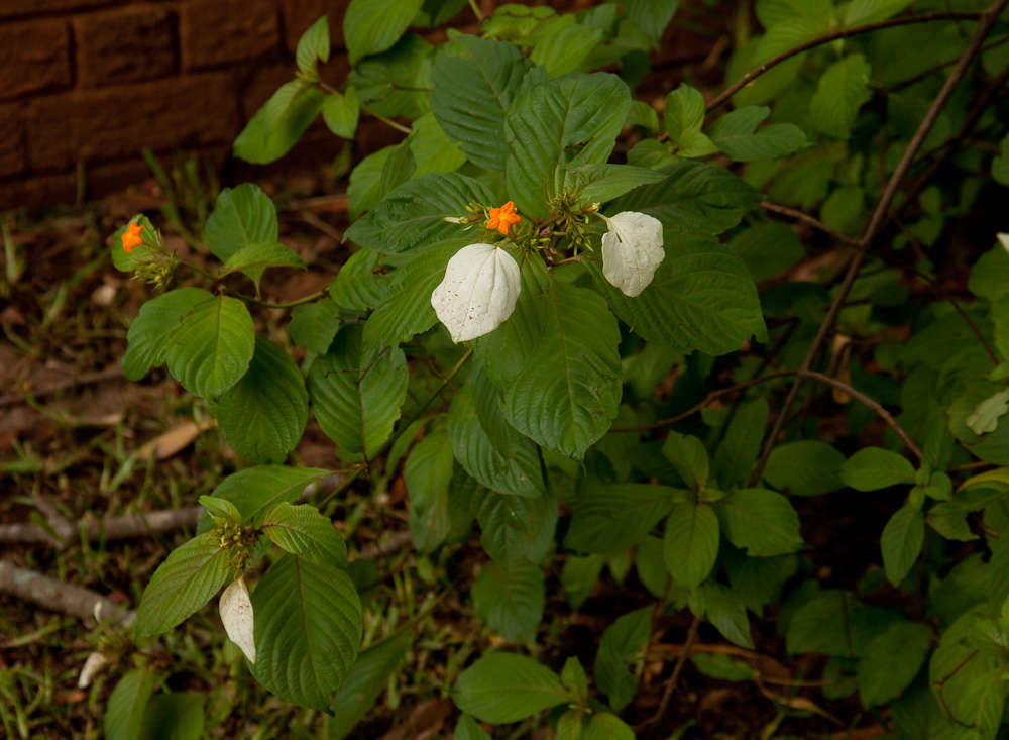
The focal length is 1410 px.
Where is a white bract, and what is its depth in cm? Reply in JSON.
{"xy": [476, 291], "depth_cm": 82.6}
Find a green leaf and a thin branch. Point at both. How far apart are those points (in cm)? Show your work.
Green leaf: at (569, 376), depth ≈ 89.0 cm
Thin branch: at (827, 40), depth ≈ 114.0 cm
Offset in the image plane ≈ 34.7 cm
Depth offset = 114.0 - 89.0 = 25.0 cm
Total distance = √(offset in the image plane² + depth offset²) = √(34.7² + 25.0²) = 42.8 cm
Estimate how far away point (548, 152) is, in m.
0.94
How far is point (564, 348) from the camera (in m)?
0.90
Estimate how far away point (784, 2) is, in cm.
125.7
